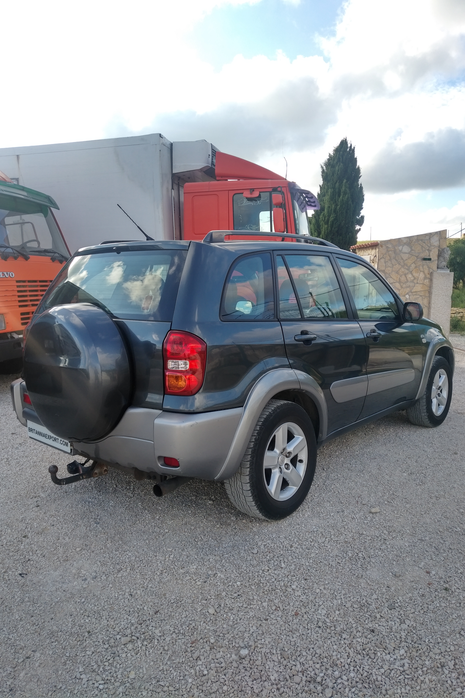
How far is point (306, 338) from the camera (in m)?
2.797
